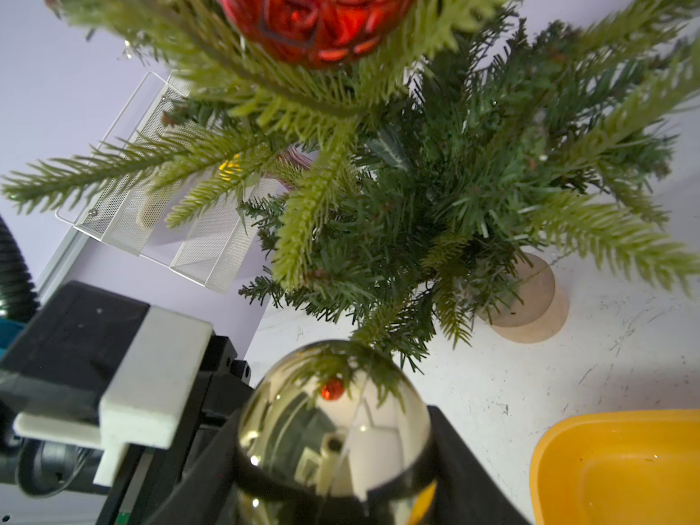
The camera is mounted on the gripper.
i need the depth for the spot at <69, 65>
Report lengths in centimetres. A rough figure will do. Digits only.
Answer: 49
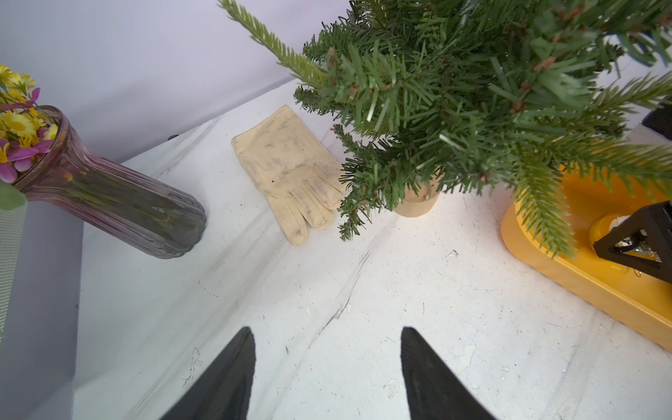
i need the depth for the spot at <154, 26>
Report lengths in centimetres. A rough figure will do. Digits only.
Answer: 38
